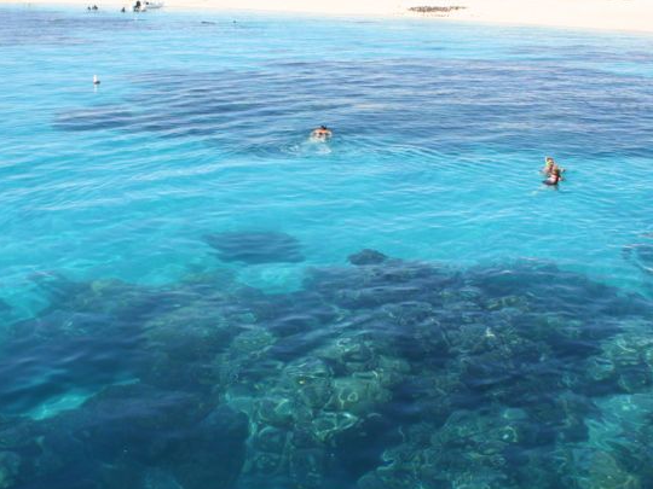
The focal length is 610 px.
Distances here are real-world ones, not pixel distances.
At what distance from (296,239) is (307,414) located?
909 centimetres

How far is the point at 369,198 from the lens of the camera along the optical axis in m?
24.8

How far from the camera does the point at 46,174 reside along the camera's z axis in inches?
1018

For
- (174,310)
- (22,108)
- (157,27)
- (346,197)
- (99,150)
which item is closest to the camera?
(174,310)

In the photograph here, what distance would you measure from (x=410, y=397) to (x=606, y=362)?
488 cm

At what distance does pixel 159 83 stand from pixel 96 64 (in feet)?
31.0

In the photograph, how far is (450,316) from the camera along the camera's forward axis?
1573 cm

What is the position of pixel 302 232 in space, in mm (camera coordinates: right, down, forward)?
(-826, -432, 21384)

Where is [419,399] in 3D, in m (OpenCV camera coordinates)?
(1.93, 3.23, 12.88)

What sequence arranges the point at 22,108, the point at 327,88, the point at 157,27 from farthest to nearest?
the point at 157,27 → the point at 327,88 → the point at 22,108

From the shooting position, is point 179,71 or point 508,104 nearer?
point 508,104

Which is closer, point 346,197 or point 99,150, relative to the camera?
point 346,197

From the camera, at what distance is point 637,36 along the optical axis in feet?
237

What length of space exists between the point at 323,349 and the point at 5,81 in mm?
39624

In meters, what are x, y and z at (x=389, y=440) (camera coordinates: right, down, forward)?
(1.22, 3.76, 11.87)

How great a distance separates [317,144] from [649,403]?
20832mm

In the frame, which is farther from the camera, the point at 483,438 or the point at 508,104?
the point at 508,104

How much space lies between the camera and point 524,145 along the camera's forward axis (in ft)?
103

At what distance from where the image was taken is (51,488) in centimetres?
1076

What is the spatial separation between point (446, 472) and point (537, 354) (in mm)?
4567

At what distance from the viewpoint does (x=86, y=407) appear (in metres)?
12.7

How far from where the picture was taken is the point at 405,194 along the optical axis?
25169mm

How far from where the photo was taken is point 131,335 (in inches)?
595
